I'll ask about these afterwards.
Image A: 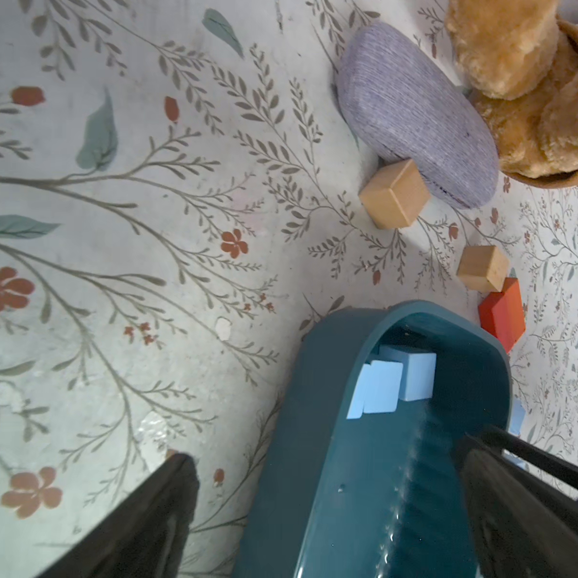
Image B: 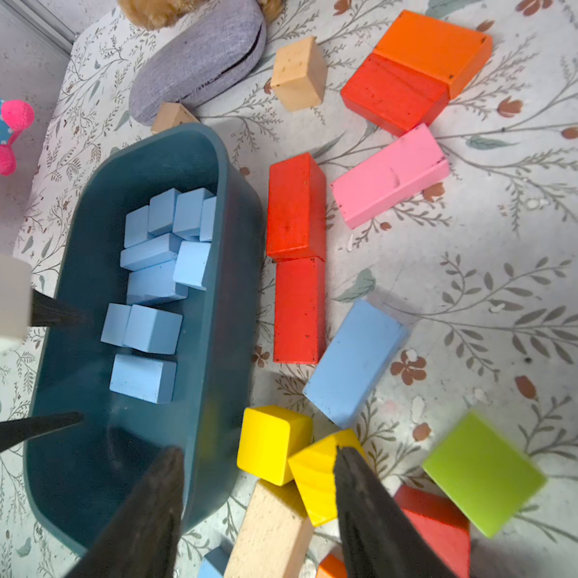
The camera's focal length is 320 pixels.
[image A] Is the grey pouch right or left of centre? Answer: Right.
